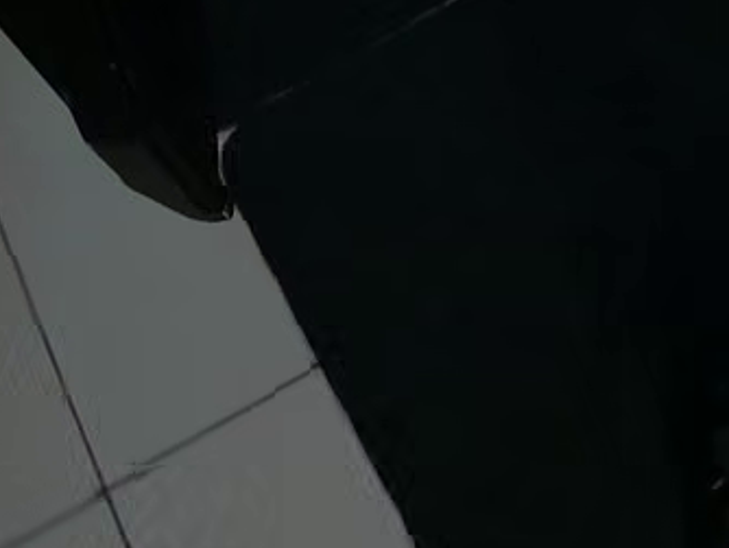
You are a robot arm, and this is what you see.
point (145, 147) distance from viewpoint: 9 centimeters
point (201, 110) distance from lens: 10 centimeters
viewer distance to point (153, 84): 8 centimeters
point (94, 94) z distance from camera: 8 centimeters
